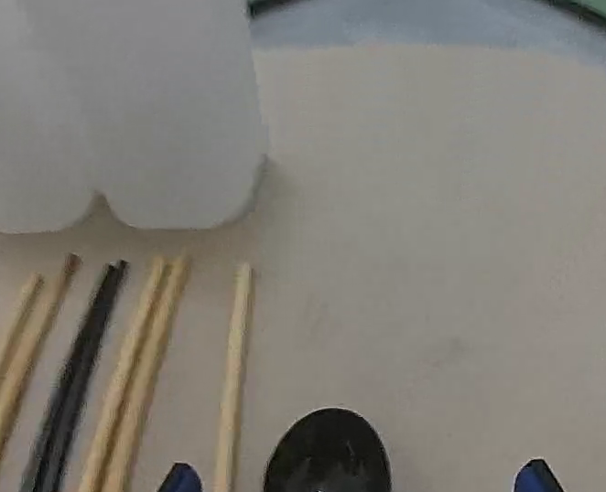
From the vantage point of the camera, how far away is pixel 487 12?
1.514 meters

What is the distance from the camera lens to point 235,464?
159 mm

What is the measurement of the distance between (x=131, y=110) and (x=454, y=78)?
18.6cm

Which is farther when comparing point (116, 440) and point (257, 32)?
point (257, 32)

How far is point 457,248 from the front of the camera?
20.7 cm

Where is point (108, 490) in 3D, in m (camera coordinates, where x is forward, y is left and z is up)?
(0.154, 0.062, -0.073)

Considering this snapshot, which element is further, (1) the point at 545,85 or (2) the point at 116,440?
(1) the point at 545,85

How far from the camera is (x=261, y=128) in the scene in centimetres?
25.2

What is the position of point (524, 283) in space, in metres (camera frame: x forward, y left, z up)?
(0.191, -0.079, -0.012)

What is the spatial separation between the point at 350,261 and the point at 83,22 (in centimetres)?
12.7

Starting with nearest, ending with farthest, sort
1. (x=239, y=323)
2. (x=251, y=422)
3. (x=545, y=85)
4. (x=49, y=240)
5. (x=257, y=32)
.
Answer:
1. (x=251, y=422)
2. (x=239, y=323)
3. (x=49, y=240)
4. (x=545, y=85)
5. (x=257, y=32)

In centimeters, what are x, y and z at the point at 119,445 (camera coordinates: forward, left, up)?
(16.4, 6.0, -6.2)

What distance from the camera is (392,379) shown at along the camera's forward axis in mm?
172

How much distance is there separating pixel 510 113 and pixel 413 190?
80mm

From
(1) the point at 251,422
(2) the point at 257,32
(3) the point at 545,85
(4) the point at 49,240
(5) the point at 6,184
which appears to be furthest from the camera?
(2) the point at 257,32

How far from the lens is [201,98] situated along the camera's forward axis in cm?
18.8

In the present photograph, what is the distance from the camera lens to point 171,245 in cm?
22.9

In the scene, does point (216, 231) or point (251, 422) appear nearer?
point (251, 422)

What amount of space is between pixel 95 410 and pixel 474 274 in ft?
0.469

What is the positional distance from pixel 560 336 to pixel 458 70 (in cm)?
18.2

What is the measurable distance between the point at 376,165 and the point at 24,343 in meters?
0.166

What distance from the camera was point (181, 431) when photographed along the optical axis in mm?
170

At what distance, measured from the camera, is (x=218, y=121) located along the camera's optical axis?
0.652ft
